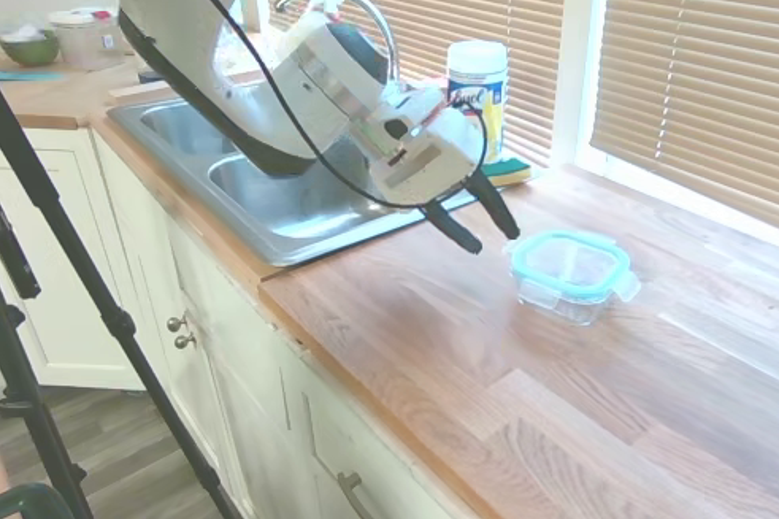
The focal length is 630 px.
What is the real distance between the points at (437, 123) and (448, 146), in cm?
2.9
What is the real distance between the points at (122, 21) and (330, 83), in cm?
19.1
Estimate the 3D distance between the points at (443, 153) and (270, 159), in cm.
18.9
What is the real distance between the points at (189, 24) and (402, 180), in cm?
35.8
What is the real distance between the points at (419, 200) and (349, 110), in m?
0.192
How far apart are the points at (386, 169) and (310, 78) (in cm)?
19.6
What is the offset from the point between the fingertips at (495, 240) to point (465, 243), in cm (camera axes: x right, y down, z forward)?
-3.8, 0.4, 2.6
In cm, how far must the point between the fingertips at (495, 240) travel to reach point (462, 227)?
5.3
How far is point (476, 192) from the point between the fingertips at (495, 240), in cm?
9.0
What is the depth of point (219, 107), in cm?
56.6
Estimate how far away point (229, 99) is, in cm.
56.8
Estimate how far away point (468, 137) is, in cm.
69.5
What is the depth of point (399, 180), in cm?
80.5
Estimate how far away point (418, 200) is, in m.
0.808
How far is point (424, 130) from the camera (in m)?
0.689
